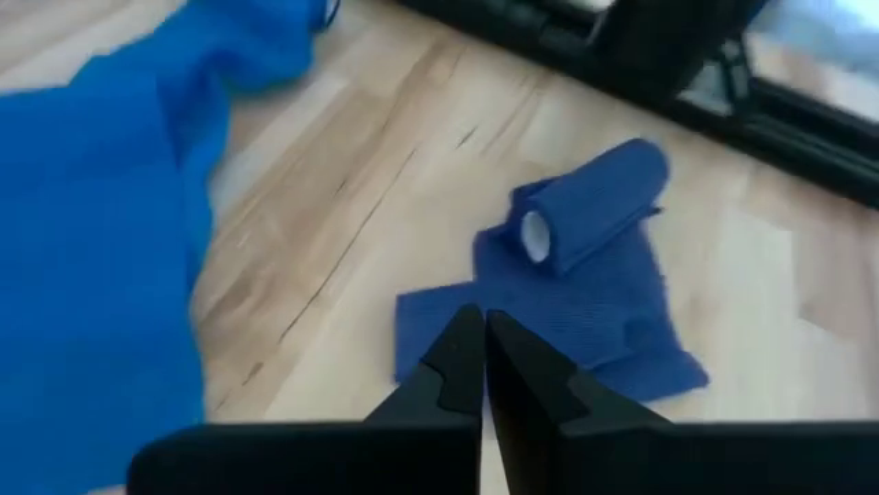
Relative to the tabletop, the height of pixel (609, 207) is 24 millimetres.
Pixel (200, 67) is 26 millimetres above the tabletop.
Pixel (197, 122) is 15 millimetres above the tabletop.
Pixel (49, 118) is 16 millimetres above the tabletop.
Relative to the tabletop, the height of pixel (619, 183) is 28 millimetres.
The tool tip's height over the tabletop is 84 millimetres.
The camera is 184 millimetres above the tabletop.
